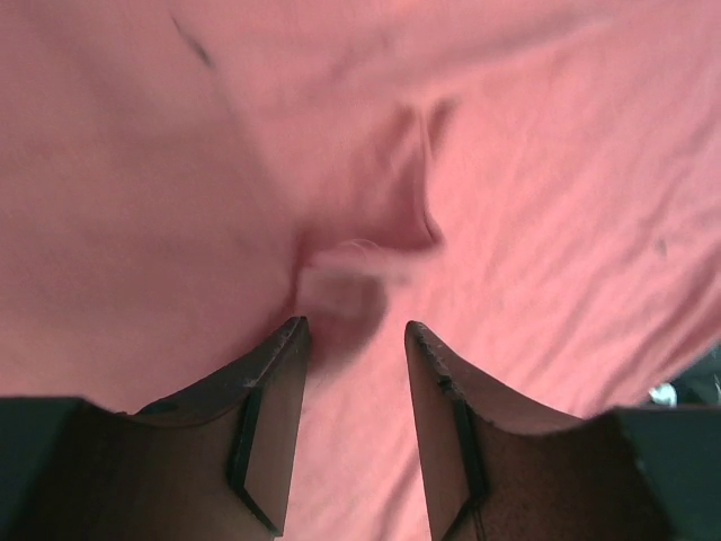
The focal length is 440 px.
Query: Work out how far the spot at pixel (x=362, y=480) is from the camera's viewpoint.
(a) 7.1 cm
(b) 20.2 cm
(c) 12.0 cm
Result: (b) 20.2 cm
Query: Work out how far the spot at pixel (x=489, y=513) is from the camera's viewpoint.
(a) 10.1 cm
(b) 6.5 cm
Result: (b) 6.5 cm
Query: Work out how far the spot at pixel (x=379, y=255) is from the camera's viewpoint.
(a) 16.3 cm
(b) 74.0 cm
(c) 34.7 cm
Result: (a) 16.3 cm
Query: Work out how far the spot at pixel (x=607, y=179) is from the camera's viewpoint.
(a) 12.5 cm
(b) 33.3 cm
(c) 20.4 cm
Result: (c) 20.4 cm
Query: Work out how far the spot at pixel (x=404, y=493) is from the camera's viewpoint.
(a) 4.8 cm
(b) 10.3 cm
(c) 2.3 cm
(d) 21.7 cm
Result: (d) 21.7 cm
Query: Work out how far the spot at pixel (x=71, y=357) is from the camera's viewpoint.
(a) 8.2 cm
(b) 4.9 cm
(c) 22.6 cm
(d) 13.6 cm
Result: (d) 13.6 cm
